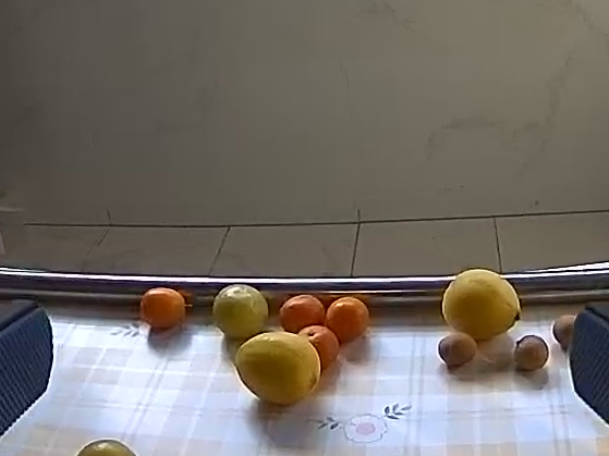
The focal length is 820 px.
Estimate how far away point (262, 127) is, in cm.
164.5
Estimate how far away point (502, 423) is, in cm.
51.9
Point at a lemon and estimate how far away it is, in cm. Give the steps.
Position in the image: (478, 302)
Endpoints: (448, 287), (515, 322)
Size in the image = √((515 − 448)² + (322 − 287)²) = 76 px
True size ≈ 5.8 cm
Depth = focal length × true size / size in the image = 820 × 5.8 / 76 = 62.6 cm
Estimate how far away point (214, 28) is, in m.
1.578
